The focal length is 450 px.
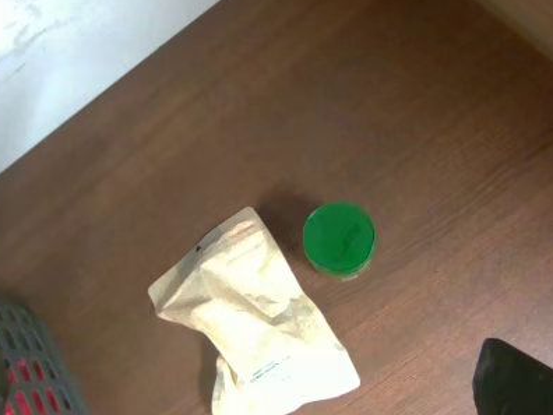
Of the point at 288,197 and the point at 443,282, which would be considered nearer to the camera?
the point at 443,282

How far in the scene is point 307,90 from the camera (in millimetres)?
556

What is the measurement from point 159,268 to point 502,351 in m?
0.478

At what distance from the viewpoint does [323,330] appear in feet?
1.527

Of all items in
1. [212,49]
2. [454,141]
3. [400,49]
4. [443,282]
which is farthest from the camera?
[212,49]

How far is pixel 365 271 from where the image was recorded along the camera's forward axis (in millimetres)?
491

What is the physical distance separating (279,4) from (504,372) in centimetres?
59.1

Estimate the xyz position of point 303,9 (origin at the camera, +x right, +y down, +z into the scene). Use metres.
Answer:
(0.035, -0.259, 0.587)

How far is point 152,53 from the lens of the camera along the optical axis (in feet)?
1.996

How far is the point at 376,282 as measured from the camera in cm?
48.6

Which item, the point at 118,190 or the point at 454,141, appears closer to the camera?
the point at 454,141

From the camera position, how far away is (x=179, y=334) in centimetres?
50.5

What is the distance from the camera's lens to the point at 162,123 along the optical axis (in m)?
0.578

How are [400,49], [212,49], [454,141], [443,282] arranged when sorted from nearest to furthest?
1. [443,282]
2. [454,141]
3. [400,49]
4. [212,49]

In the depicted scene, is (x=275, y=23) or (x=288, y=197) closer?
(x=288, y=197)

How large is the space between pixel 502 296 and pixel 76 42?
0.544m

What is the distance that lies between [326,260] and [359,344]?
0.376 feet

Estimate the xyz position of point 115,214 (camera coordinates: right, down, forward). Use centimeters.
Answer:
(-20.3, 0.9, 55.6)

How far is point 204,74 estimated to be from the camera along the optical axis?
58.6cm

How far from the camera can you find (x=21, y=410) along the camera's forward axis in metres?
0.387

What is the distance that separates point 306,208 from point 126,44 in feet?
1.034

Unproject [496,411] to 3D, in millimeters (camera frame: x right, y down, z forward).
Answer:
(42, 39, 90)

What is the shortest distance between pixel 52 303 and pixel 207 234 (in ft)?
0.699
